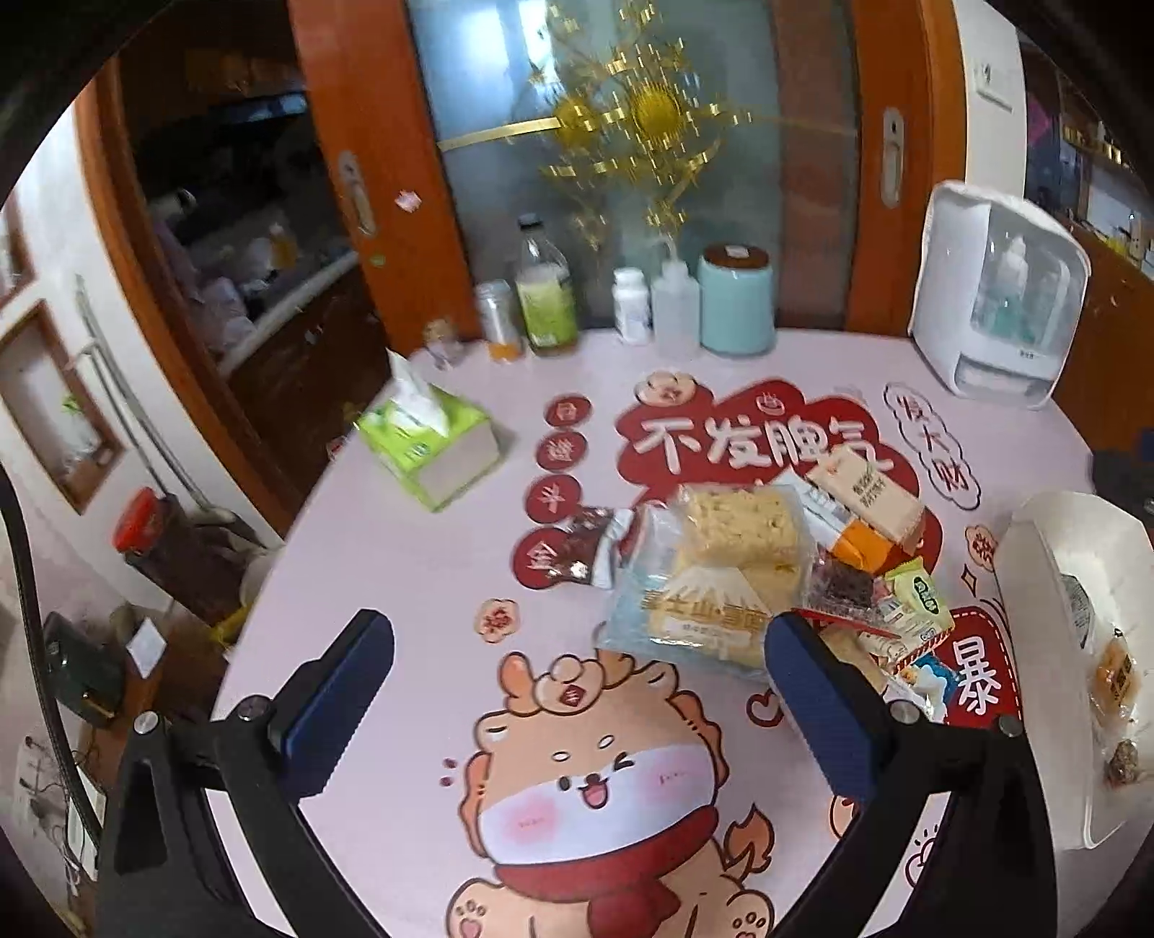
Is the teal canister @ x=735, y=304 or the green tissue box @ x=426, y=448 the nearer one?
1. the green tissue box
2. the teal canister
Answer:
1. the green tissue box
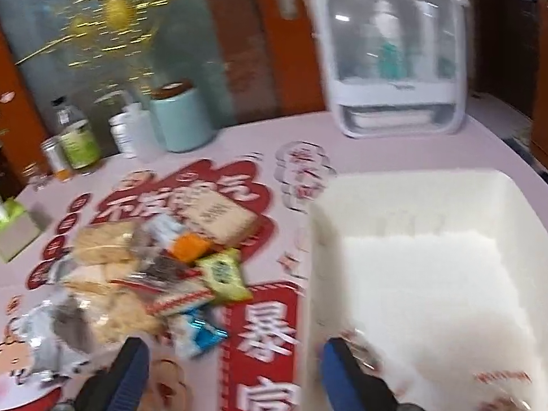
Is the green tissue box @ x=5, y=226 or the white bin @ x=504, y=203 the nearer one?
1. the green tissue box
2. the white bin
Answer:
2. the white bin
